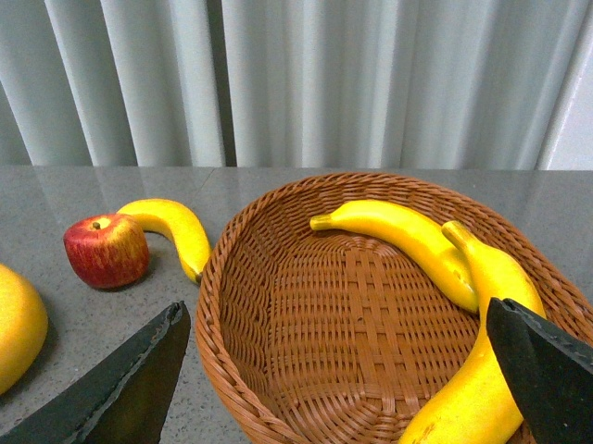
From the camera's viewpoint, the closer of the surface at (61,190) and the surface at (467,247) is the surface at (467,247).
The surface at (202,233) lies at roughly 14.7 inches from the camera.
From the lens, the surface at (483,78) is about 22.2 inches away.
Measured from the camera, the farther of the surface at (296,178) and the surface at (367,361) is the surface at (296,178).
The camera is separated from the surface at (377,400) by 9.4 inches.
